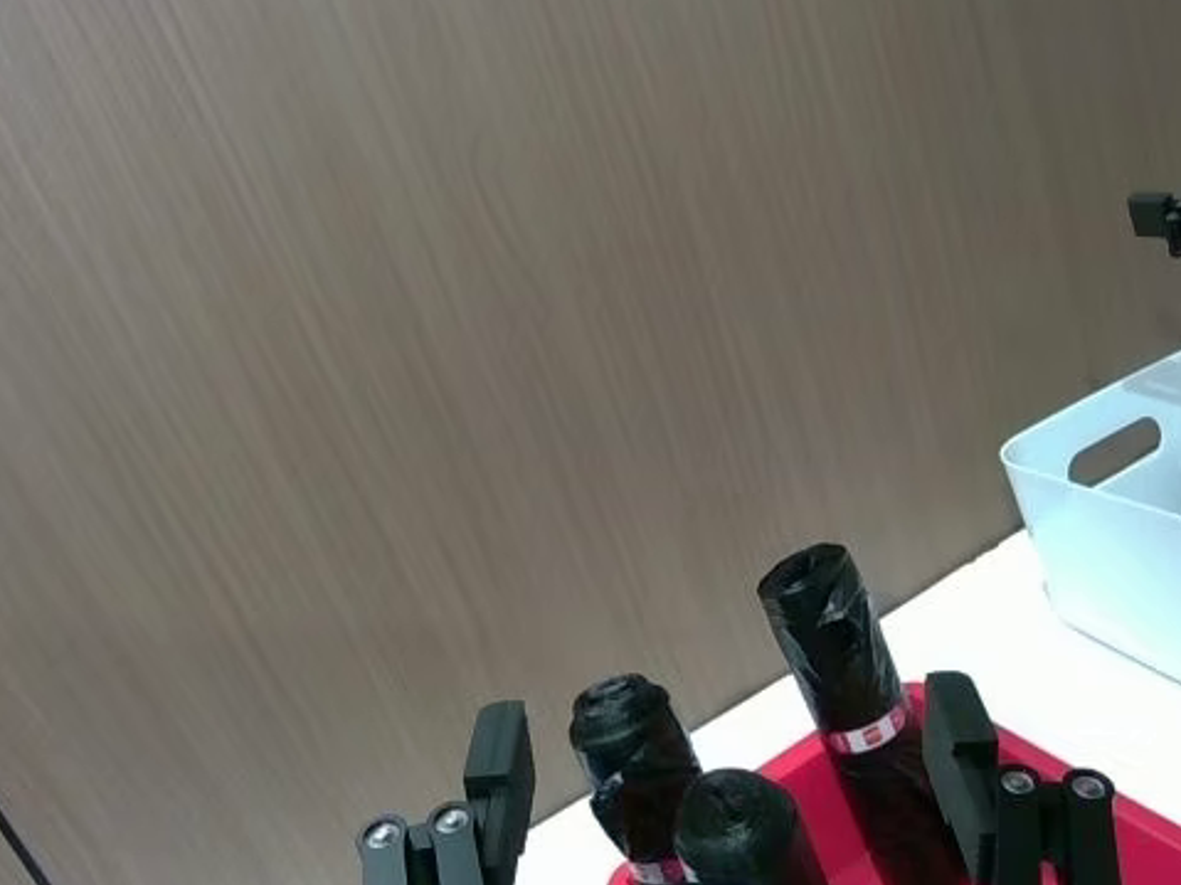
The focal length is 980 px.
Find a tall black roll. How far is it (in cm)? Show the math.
Pixel: (812, 592)
Opposite edges: (827, 741), (909, 707)
Apparent size = sqrt((909 - 827)**2 + (741 - 707)**2) = 89 px
Physical size ~ 3.8 cm
Depth = focal length * physical size / apparent size = 980 * 3.8 / 89 = 41.8 cm
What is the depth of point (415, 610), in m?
0.52
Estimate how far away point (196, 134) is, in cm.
45.1
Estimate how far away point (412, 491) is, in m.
0.51
